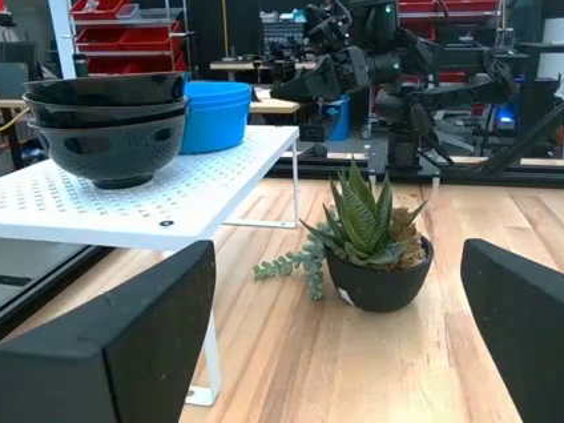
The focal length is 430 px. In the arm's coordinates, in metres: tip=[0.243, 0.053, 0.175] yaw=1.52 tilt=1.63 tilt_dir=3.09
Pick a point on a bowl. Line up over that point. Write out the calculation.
Bowl: pixel (112, 156)
Spot straight below the gripper: below the picture
Error right in the picture ≈ -0.146 m
Error up in the picture ≈ 0.200 m
Picture right, in the arm's axes = (cos(yaw), sin(yaw)) = (cos(1.52), sin(1.52)) = (0.051, 0.999)
Picture up, in the arm's axes = (-sin(yaw), cos(yaw)) = (-0.999, 0.051)
Move = error right × picture right + error up × picture up = -0.146 × (0.051, 0.999) + 0.200 × (-0.999, 0.051) = (-0.207, -0.136) m
Goal = tip + move = (0.243, 0.053) + (-0.207, -0.136) = (0.036, -0.083) m
Length of the move = √((-0.207)² + (-0.136)²) = 0.248 m
Lined up before moving (within 0.02 m)? 0.248 ≥ 0.02, so no
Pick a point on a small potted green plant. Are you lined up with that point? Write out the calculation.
Small potted green plant: pixel (373, 248)
Spot straight below the gripper: below the picture
Error right in the picture ≈ 0.048 m
Error up in the picture ≈ 0.244 m
Picture right, in the arm's axes = (cos(yaw), sin(yaw)) = (cos(1.52), sin(1.52)) = (0.051, 0.999)
Picture up, in the arm's axes = (-sin(yaw), cos(yaw)) = (-0.999, 0.051)
Move = error right × picture right + error up × picture up = 0.048 × (0.051, 0.999) + 0.244 × (-0.999, 0.051) = (-0.241, 0.060) m
Goal = tip + move = (0.243, 0.053) + (-0.241, 0.060) = (0.002, 0.113) m
Length of the move = √((-0.241)² + 0.060²) = 0.248 m
Lined up (within 0.02 m)? 0.248 ≥ 0.02, so no
